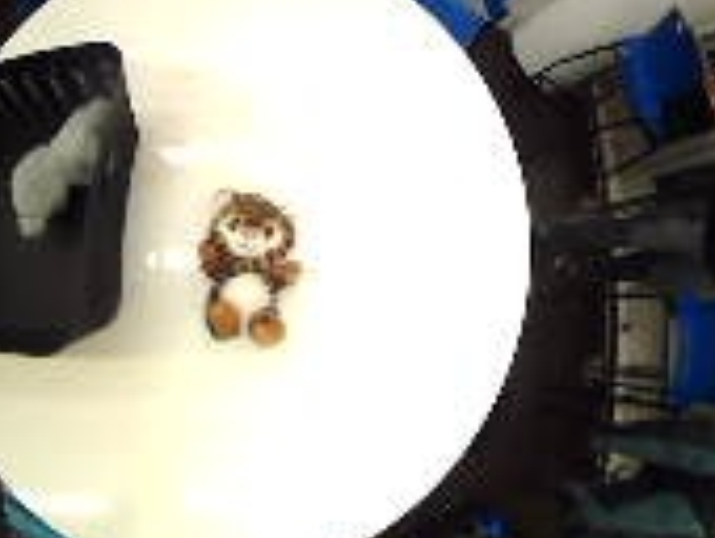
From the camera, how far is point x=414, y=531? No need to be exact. Point x=414, y=531 has a depth from the camera of 115 cm.
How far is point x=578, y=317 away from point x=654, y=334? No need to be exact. Point x=654, y=334 lies at a distance from point x=578, y=317 of about 84 cm.
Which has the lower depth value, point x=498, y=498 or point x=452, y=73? Of point x=498, y=498 and point x=452, y=73, the camera is closer to point x=452, y=73.
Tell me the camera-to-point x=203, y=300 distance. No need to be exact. Relative to the camera, point x=203, y=300 sits at a depth of 38 cm.
